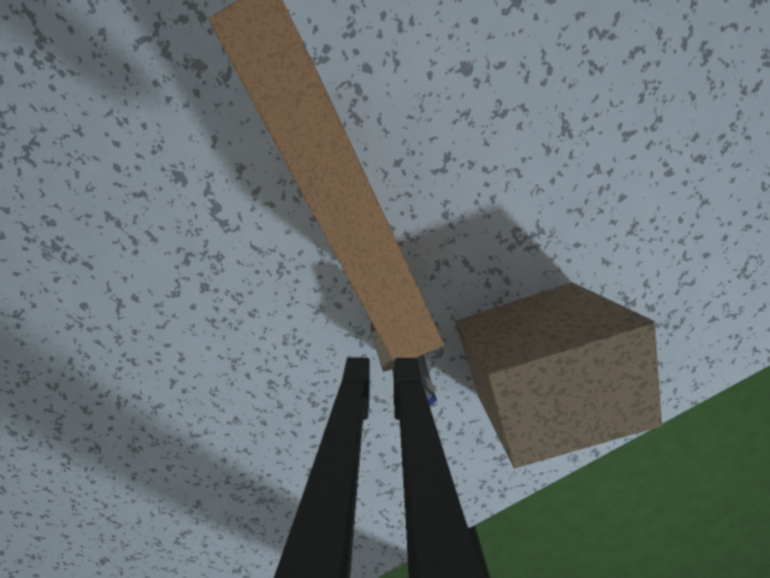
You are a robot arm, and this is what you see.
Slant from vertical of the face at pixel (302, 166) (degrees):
90
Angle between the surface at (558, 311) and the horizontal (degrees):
90
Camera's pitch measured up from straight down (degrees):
18
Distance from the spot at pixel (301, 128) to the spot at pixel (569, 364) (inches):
8
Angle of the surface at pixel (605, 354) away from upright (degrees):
90
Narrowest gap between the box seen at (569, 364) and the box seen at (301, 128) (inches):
2
